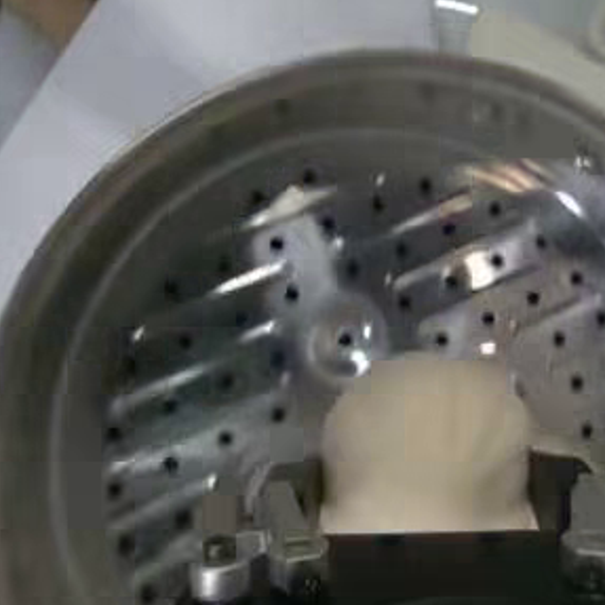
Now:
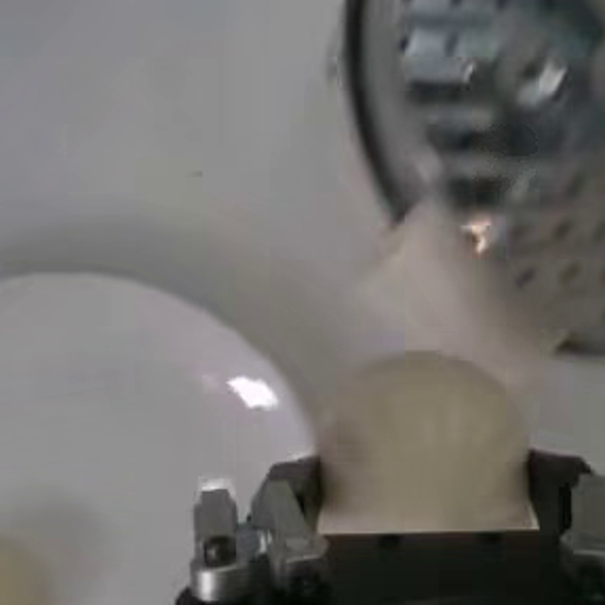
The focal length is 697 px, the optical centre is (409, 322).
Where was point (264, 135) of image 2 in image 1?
hidden
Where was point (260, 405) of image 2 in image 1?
out of view
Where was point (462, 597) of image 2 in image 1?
on the gripper
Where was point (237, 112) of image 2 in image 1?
hidden
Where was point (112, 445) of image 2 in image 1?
out of view
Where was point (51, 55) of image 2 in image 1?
out of view
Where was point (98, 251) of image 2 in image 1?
out of view
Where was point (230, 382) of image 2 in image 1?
out of view
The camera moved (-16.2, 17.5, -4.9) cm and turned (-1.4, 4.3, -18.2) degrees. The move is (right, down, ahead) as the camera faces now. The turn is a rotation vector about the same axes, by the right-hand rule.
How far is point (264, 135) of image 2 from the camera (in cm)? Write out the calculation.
Same point in image 1: hidden, so can't triangulate
Depth by eye: about 45.9 cm
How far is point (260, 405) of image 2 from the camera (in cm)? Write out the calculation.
Same point in image 1: out of view, so can't triangulate
Depth by eye: about 44.6 cm
